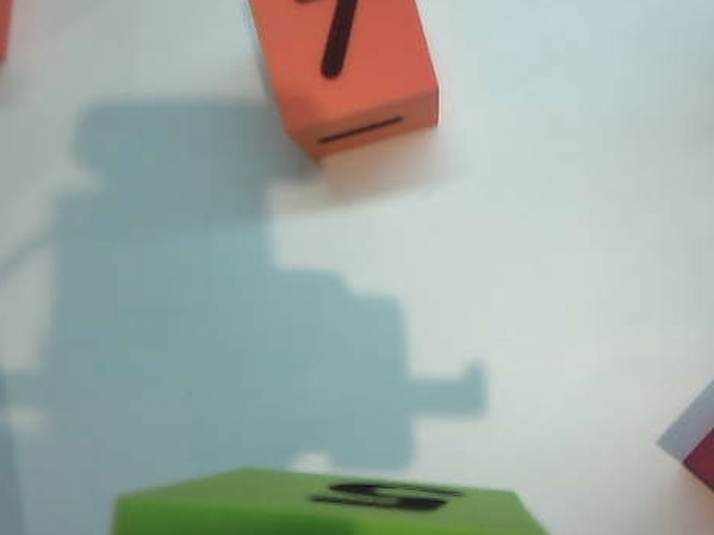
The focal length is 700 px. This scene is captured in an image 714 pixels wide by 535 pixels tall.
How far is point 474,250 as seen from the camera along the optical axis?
26.5 cm

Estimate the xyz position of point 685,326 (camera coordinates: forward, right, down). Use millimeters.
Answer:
(254, 122, 22)

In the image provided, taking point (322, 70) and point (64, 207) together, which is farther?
point (64, 207)

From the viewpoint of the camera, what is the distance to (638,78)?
10.22 inches

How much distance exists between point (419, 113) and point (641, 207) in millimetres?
91

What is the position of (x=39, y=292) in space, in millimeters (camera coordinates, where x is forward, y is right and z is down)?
(285, -123, 10)

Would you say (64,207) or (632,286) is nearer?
(632,286)

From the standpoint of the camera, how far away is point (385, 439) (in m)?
0.267

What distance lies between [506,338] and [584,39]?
0.115 m

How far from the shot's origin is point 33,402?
0.284 meters

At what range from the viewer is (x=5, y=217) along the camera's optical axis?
0.287 meters

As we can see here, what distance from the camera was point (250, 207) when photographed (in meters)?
0.276

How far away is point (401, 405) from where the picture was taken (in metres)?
0.266

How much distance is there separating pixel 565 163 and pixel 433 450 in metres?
0.119

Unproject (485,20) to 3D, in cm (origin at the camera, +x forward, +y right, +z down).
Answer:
(26.7, 4.8, -9.2)

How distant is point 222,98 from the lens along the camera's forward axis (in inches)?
10.97

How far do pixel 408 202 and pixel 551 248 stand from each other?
5.7 cm

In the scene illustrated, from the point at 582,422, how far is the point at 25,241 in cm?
22.6

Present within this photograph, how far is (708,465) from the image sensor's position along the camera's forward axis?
23.6 cm

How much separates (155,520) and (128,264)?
8.54 inches

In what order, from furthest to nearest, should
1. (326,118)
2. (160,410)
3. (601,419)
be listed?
(160,410) → (601,419) → (326,118)

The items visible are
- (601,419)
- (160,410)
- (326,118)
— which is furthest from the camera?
(160,410)

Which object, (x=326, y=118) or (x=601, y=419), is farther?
(x=601, y=419)
